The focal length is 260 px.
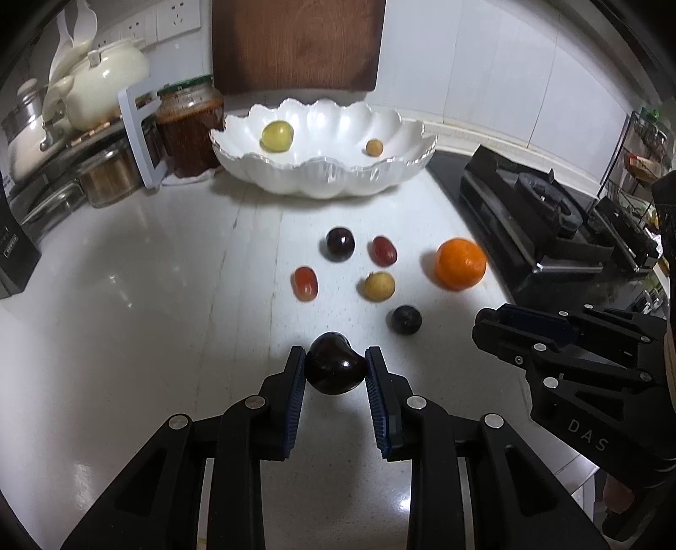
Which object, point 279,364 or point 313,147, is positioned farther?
point 313,147

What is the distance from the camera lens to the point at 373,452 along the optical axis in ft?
0.426

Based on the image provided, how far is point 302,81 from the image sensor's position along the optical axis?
1.033ft

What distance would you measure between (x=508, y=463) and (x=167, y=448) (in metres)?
0.093

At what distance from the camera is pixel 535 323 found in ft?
0.395

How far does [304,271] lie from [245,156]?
11.8 cm

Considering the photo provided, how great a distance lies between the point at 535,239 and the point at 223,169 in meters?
0.409

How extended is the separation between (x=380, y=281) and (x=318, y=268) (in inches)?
2.22

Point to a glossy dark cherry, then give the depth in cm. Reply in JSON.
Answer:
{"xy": [335, 367], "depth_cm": 10.7}

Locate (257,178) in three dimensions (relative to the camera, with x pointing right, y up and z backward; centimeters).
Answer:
(-7.3, 10.2, -22.2)

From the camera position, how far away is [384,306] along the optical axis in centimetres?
19.5

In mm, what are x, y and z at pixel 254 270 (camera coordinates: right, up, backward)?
(-68, 15, -212)

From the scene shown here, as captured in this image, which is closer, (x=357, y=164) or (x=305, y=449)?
(x=305, y=449)

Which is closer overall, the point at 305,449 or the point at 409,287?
the point at 305,449

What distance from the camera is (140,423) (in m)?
0.123

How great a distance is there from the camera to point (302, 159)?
328 millimetres

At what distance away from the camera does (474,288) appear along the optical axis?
21.0cm

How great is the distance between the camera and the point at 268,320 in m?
0.182
